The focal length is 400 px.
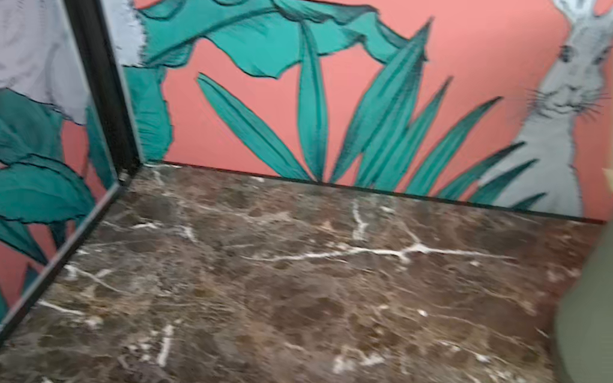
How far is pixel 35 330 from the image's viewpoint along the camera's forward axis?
33.7cm

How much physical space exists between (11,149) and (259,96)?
0.268 metres

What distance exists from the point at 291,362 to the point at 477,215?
0.294 metres

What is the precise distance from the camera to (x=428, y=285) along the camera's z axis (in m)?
0.401

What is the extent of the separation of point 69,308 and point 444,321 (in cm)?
34.5

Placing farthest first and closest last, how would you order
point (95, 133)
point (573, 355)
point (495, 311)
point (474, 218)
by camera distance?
point (95, 133) > point (474, 218) > point (495, 311) > point (573, 355)

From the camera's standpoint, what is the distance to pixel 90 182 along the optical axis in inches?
20.88

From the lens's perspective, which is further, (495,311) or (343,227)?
(343,227)

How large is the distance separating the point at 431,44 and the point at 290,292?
291mm

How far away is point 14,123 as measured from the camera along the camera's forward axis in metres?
0.404

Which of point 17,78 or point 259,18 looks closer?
point 17,78

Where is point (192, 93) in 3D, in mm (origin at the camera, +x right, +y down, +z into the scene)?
(-145, -112, 526)

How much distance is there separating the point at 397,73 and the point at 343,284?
9.25 inches

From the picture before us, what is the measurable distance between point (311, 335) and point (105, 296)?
0.197 m

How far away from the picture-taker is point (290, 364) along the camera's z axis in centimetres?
32.5

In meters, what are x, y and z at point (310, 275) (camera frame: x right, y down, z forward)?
(0.004, 0.080, 0.403)

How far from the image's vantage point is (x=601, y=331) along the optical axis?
0.922ft

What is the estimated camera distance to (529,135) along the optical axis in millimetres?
493

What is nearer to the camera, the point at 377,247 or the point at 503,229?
the point at 377,247

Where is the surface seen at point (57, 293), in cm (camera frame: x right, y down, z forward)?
(-23.4, 9.0, 36.9)

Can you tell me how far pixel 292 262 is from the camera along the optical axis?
0.418 m

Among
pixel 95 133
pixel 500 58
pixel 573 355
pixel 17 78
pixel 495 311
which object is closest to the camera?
pixel 573 355

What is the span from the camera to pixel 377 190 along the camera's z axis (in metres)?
0.547
